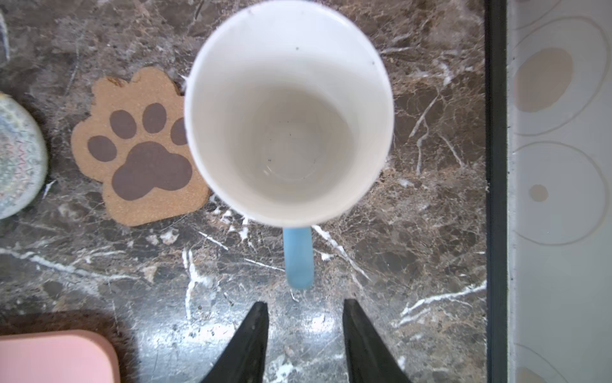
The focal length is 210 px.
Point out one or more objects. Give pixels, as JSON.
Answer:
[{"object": "handle", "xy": [298, 259]}]

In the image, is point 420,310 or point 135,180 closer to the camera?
point 135,180

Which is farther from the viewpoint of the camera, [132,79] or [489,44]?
[489,44]

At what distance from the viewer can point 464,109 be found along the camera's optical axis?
202 millimetres

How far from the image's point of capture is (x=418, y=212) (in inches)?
8.08

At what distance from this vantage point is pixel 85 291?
19.3 cm

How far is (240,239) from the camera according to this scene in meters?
0.199

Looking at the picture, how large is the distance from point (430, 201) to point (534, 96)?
164 mm

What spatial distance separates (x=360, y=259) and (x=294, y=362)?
113 millimetres

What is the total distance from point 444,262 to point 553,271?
0.125 meters

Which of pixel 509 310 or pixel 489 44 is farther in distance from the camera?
pixel 509 310

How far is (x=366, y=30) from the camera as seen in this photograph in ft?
0.642

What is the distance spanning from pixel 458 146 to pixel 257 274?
0.725 ft

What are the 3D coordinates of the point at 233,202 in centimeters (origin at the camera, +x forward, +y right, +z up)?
(8.4, -2.8, -0.4)

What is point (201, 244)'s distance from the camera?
19.7 cm

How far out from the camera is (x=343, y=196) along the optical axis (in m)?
0.093

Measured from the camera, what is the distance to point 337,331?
0.207 m

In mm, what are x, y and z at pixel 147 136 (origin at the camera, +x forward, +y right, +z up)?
(184, -136, 43)
